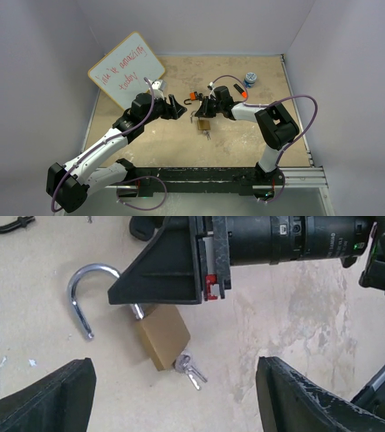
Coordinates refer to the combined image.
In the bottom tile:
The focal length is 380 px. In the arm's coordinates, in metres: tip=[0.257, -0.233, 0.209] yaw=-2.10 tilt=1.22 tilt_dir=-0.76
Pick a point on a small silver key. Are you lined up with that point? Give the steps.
Small silver key: at (190, 368)
Spot straight below the gripper: (54, 397)
Error right in the picture ≈ 0.132 m
Error up in the picture ≈ 0.034 m
Picture right, in the arm's axes = (cos(yaw), sin(yaw)) = (cos(-2.10), sin(-2.10)) = (-0.505, -0.863)
Picture up, in the arm's axes = (-sin(yaw), cos(yaw)) = (0.863, -0.505)
Move = error right × picture right + error up × picture up = 0.132 × (-0.505, -0.863) + 0.034 × (0.863, -0.505) = (-0.037, -0.131) m
Goal = tip + move = (0.257, -0.233) + (-0.037, -0.131) = (0.220, -0.364) m
Distance to move = √((-0.037)² + (-0.131)²) = 0.136 m
Lined up (within 0.02 m)? 0.136 ≥ 0.02, so no
